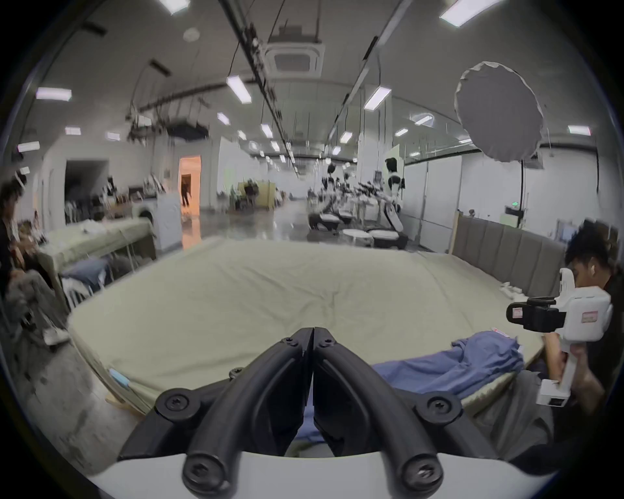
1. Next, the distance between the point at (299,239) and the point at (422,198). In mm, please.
Estimated: 2699 mm.
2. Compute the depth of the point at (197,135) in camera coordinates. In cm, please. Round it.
That's 535 cm.
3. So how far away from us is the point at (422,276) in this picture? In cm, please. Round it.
I'd estimate 81 cm.
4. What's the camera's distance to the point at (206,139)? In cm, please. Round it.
The camera is 576 cm from the point at (206,139).
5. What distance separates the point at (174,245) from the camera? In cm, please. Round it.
Around 231 cm.
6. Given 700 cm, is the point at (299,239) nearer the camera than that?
Yes.
